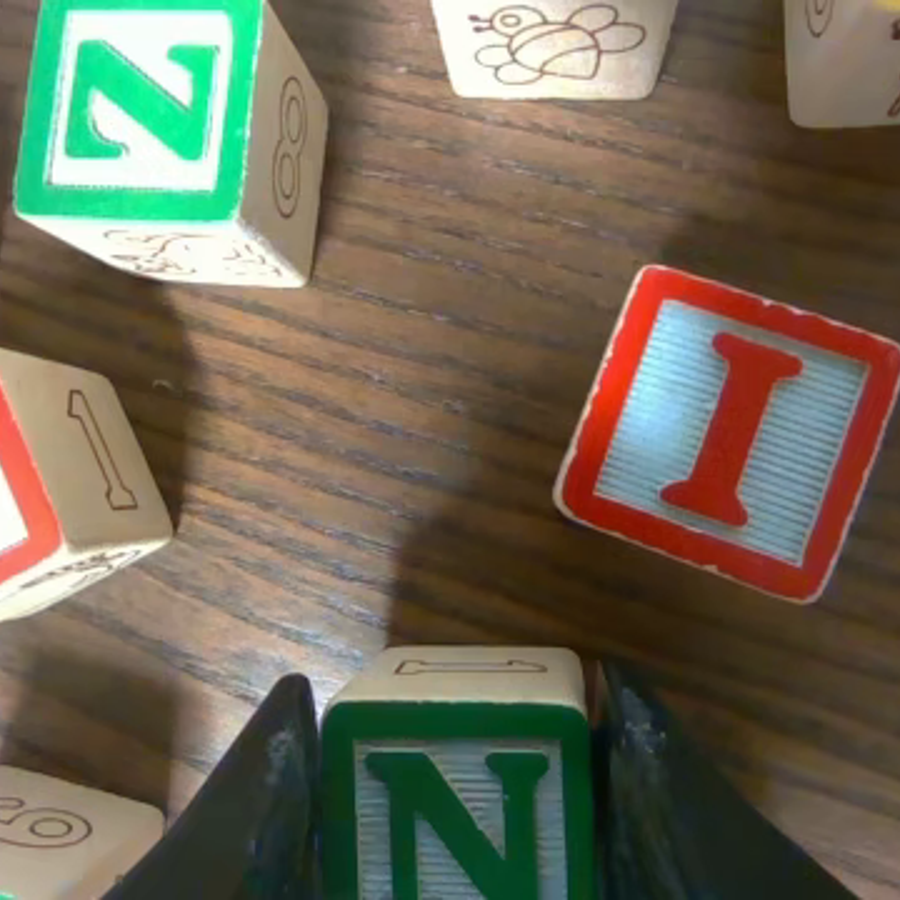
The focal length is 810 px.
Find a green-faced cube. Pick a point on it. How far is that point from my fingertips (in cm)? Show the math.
Where the fingertips would meet: at (432, 743), depth ≈ 9.5 cm
Green-faced cube: at (456, 771), depth ≈ 7.9 cm
Ahead = object depth - fingertip depth = 7.9 - 9.5 = -1.6 cm
Right of the fingertips ≈ 0.2 cm
Down from the fingertips ≈ -0.3 cm
Total distance = √(ahead² + right² + down²) = √((-1.6)² + 0.2² + (-0.3)²) = 1.6 cm
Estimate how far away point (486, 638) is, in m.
0.118
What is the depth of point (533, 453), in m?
0.119
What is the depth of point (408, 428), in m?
0.122
